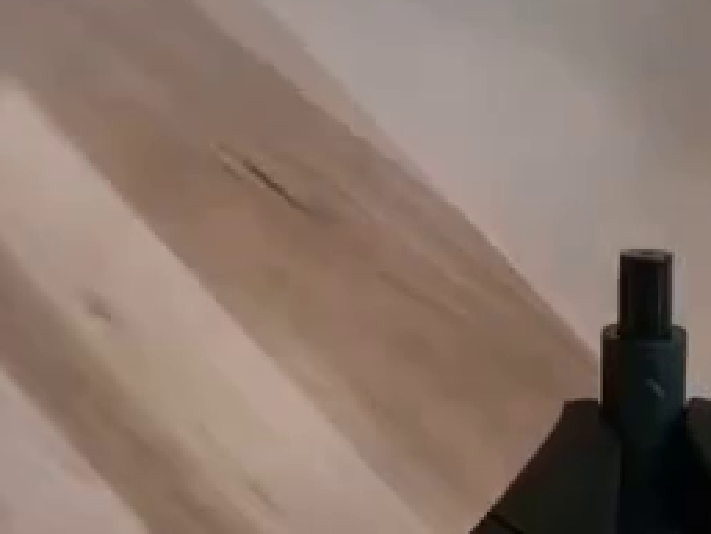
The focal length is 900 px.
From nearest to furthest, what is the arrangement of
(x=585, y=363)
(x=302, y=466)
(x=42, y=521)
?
(x=585, y=363) < (x=302, y=466) < (x=42, y=521)

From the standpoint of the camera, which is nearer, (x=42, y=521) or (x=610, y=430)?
(x=610, y=430)

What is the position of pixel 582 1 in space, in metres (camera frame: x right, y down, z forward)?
(0.034, -0.040, 0.133)

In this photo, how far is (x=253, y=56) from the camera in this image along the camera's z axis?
15.7 centimetres

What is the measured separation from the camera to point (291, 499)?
16.6cm

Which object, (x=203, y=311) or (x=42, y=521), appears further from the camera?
(x=42, y=521)

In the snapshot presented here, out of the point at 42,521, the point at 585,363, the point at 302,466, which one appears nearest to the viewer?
the point at 585,363

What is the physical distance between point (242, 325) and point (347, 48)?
51 millimetres

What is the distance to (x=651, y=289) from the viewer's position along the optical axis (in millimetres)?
95

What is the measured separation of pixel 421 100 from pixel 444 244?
2.3 centimetres

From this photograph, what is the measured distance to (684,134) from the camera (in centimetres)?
12.9

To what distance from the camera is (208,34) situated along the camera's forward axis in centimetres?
15.9

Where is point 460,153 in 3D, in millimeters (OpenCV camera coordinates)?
(17, -18, 144)

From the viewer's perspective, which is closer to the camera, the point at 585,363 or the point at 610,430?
the point at 610,430

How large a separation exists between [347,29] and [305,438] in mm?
70

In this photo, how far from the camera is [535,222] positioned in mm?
141

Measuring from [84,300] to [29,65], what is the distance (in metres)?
0.042

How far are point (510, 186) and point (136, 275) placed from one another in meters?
0.070

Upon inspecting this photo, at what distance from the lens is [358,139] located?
0.151m

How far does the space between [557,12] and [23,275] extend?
0.356 feet

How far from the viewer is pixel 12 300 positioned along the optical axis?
183 mm

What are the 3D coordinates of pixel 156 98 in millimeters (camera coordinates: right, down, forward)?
(-32, -29, 165)

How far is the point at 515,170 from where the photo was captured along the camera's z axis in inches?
5.55
